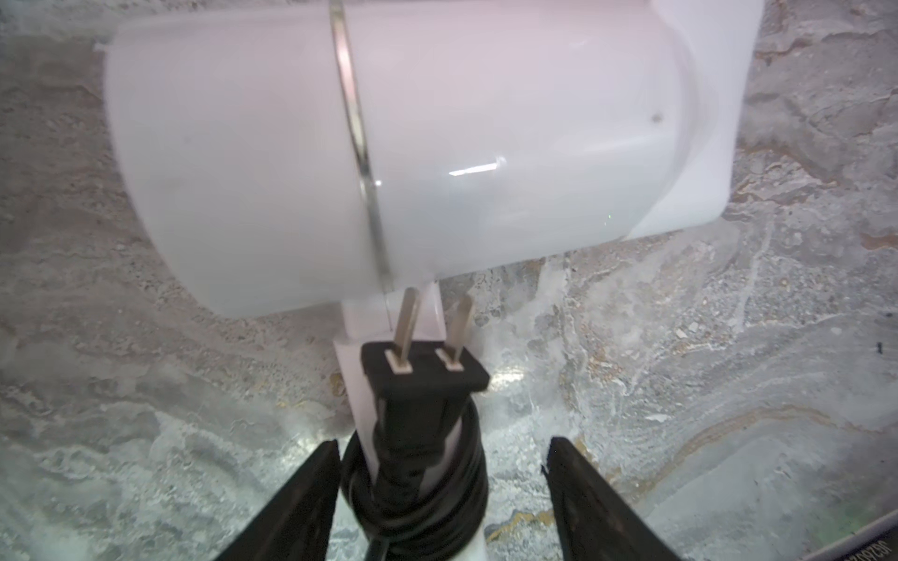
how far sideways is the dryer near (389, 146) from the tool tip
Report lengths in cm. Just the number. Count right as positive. -1.1
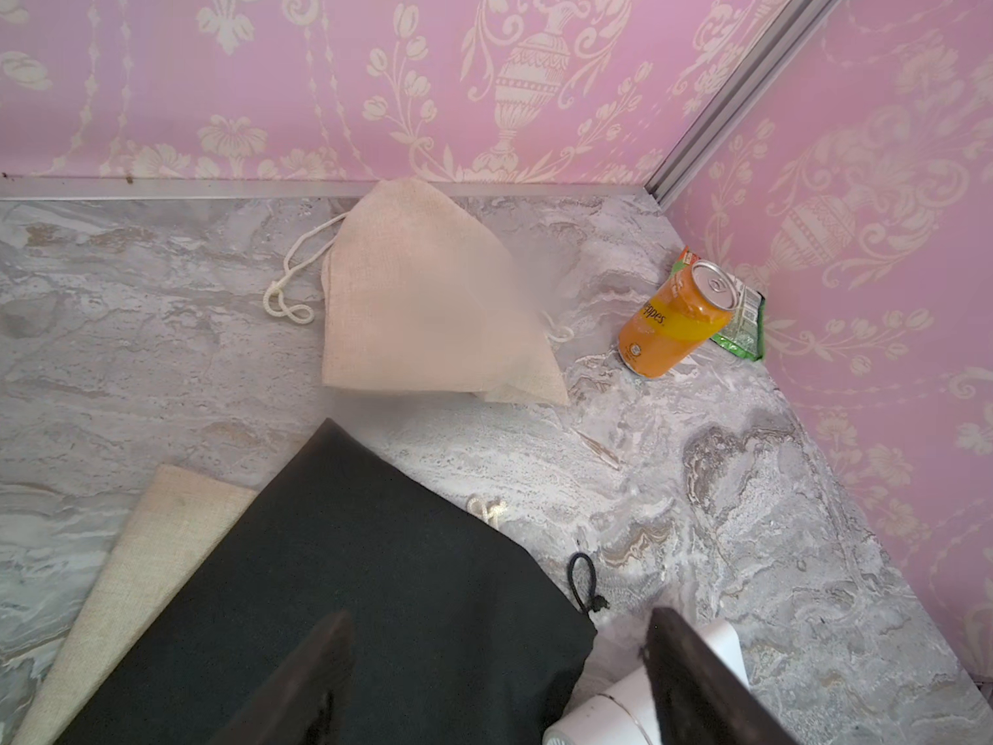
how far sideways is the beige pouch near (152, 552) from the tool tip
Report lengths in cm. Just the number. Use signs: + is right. -19.7
